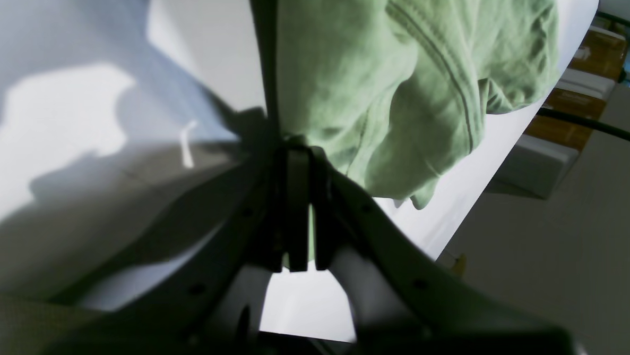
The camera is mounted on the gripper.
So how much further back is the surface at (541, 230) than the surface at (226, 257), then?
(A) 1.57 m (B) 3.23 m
(A) 1.57 m

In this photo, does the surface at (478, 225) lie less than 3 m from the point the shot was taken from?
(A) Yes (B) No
(A) Yes

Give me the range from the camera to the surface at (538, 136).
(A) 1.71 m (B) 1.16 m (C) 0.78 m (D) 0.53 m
(A) 1.71 m

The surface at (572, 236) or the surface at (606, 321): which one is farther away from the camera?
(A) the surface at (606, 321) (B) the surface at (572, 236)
(B) the surface at (572, 236)

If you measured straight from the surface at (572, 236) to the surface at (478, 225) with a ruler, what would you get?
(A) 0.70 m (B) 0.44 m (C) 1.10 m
(B) 0.44 m

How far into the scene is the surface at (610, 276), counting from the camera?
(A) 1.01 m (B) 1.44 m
(B) 1.44 m

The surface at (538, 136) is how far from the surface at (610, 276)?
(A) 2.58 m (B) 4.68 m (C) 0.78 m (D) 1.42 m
(C) 0.78 m

